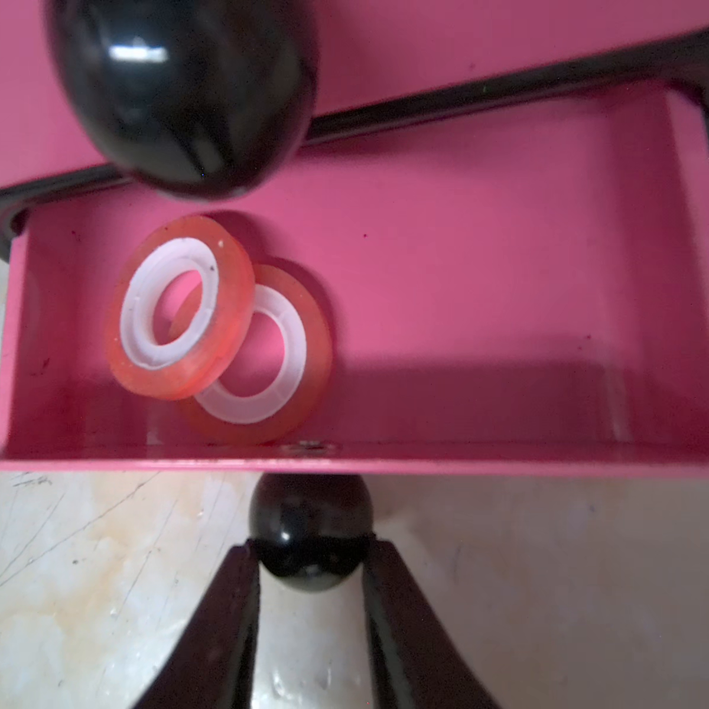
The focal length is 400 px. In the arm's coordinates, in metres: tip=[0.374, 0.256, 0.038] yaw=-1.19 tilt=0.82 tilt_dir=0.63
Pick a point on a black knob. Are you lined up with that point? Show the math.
Black knob: pixel (309, 513)
Spot straight below the gripper: (308, 576)
Gap right in the picture ≈ 0.003 m
Gap up in the picture ≈ 0.014 m
Picture right, in the arm's axes = (cos(yaw), sin(yaw)) = (cos(-1.19), sin(-1.19)) = (0.372, -0.928)
Picture up, in the arm's axes = (-sin(yaw), cos(yaw)) = (0.928, 0.372)
Move = gap right × picture right + gap up × picture up = 0.003 × (0.372, -0.928) + 0.014 × (0.928, 0.372) = (0.014, 0.002) m
Goal = tip + move = (0.374, 0.256) + (0.014, 0.002) = (0.388, 0.258) m
Length of the move = √(0.014² + 0.002²) = 0.014 m
Lined up (within 0.02 m)? 0.014 < 0.02, so yes
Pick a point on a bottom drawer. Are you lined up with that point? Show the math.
Bottom drawer: pixel (506, 247)
Spot straight below the gripper: (308, 576)
Gap right in the picture ≈ 0.054 m
Gap up in the picture ≈ 0.076 m
Picture right, in the arm's axes = (cos(yaw), sin(yaw)) = (cos(-1.19), sin(-1.19)) = (0.372, -0.928)
Picture up, in the arm's axes = (-sin(yaw), cos(yaw)) = (0.928, 0.372)
Move = gap right × picture right + gap up × picture up = 0.054 × (0.372, -0.928) + 0.076 × (0.928, 0.372) = (0.091, -0.022) m
Goal = tip + move = (0.374, 0.256) + (0.091, -0.022) = (0.465, 0.234) m
Length of the move = √(0.091² + (-0.022)²) = 0.094 m
Lined up (within 0.02 m)? 0.094 ≥ 0.02, so no
